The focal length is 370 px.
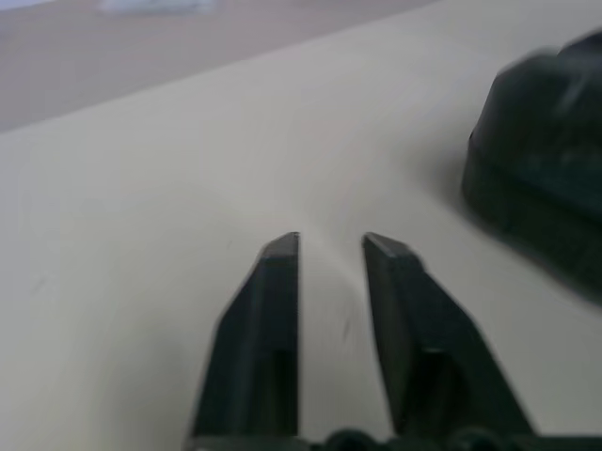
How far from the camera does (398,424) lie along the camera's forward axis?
2.76 inches

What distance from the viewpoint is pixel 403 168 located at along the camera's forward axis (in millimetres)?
170

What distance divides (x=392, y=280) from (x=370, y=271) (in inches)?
0.49

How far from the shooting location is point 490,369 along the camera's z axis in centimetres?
6.2

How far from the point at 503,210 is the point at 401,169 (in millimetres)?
47

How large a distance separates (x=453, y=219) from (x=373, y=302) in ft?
0.27

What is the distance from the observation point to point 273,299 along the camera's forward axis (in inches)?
2.69

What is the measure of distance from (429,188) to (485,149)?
0.090ft

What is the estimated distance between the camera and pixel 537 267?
0.13 meters

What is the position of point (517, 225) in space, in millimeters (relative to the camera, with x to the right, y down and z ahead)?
(81, 0, 138)

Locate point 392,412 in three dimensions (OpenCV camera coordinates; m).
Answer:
(0.018, 0.036, 0.072)

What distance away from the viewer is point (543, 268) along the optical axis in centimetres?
13.1

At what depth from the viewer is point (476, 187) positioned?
5.88 inches

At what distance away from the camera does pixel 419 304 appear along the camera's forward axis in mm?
68

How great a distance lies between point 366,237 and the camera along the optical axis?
0.09m

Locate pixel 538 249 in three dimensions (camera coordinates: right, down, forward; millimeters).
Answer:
(86, 9, 135)
